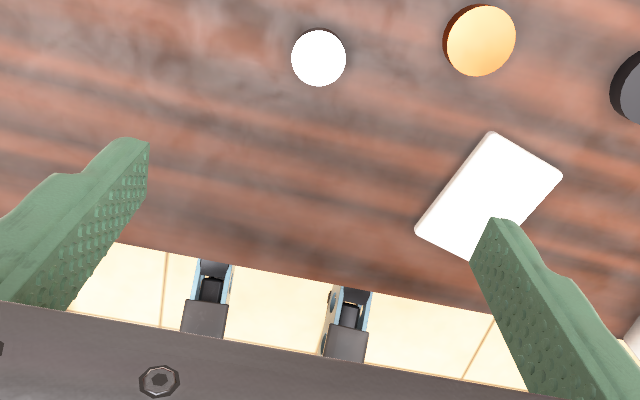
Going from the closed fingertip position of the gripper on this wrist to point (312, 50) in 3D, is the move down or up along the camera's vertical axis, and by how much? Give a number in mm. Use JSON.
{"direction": "up", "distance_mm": 100}

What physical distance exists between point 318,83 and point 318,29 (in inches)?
1.35

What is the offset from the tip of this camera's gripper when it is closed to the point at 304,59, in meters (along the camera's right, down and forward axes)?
(-0.010, -0.095, 0.154)

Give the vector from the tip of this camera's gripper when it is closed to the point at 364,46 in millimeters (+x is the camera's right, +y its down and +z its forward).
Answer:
(30, -107, 163)

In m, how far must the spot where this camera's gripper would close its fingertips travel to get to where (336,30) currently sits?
0.197

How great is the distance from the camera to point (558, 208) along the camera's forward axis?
1.233ft

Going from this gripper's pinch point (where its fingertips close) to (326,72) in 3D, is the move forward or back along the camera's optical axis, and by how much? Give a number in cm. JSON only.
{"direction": "forward", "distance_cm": 15.8}

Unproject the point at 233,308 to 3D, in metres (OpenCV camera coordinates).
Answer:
(-0.264, 0.331, 1.416)

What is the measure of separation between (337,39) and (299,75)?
1.34 inches

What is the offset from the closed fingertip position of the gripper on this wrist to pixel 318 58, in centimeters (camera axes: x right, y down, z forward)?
(-0.1, -9.5, 15.4)

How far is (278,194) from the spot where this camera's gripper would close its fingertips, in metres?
0.220

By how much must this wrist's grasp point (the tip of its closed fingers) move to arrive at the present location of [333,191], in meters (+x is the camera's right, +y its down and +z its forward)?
(0.011, -0.009, 0.216)

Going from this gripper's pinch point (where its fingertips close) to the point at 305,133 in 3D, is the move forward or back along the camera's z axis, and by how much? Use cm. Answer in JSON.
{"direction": "forward", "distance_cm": 19.3}

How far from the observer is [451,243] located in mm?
378

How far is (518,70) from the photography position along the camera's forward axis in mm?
323

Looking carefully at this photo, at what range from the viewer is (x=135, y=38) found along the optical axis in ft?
1.030

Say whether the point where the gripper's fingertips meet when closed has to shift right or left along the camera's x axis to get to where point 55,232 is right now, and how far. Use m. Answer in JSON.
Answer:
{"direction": "left", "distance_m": 0.054}

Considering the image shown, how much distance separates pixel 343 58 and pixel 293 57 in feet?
0.108

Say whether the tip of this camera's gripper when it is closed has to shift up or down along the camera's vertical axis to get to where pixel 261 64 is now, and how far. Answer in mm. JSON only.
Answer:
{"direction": "up", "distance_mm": 96}

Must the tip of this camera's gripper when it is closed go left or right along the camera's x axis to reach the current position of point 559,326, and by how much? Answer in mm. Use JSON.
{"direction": "right", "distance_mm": 56}
